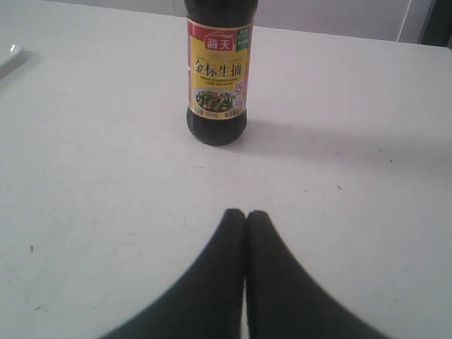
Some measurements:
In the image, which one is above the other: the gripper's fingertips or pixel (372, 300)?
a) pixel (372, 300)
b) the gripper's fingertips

b

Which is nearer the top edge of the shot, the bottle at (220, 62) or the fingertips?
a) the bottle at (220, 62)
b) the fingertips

a

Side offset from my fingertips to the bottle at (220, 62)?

2.0 centimetres left

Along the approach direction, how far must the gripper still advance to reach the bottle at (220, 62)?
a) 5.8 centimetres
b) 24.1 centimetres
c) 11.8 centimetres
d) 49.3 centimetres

b

